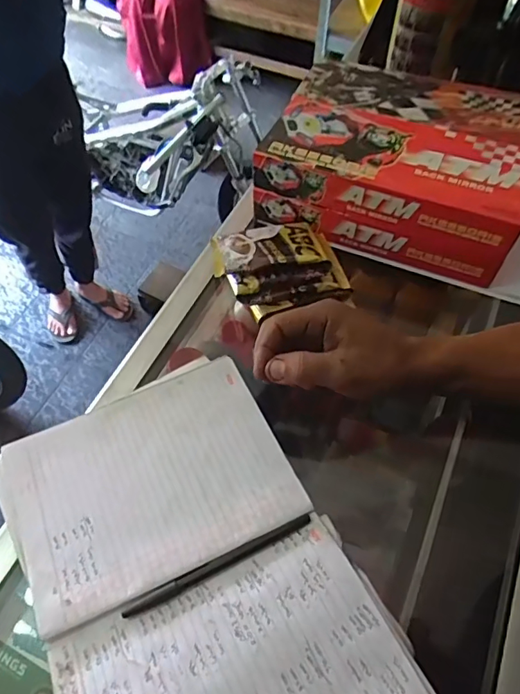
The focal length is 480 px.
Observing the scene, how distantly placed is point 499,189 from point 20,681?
0.569m

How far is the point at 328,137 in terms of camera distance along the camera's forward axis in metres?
0.496

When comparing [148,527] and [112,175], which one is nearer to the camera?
[148,527]

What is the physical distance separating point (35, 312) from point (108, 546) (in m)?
1.580

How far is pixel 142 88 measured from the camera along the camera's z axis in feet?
8.424

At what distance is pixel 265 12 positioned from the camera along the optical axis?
2236 millimetres

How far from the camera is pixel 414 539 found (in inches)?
29.56

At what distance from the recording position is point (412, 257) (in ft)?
1.642

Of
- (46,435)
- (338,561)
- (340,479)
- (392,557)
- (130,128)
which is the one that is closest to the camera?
(338,561)

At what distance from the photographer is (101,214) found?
1994mm

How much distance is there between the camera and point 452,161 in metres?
0.474

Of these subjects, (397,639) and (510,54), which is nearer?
(397,639)

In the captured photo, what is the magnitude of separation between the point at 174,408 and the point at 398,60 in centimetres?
50.8

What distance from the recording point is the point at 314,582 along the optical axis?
0.326m

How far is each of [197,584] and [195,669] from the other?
53 millimetres

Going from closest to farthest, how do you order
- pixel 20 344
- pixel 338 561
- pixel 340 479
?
pixel 338 561
pixel 340 479
pixel 20 344

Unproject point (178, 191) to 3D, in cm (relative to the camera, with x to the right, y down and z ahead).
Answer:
(-25.8, -48.7, 153.2)

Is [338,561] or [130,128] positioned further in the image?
[130,128]

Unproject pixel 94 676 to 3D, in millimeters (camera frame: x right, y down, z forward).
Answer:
(-108, 215, 299)

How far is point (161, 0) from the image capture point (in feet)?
7.480

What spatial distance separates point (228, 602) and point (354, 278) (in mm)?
404

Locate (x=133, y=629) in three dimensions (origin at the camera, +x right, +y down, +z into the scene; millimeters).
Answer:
(-87, 194, 317)

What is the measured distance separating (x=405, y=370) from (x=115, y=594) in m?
0.264
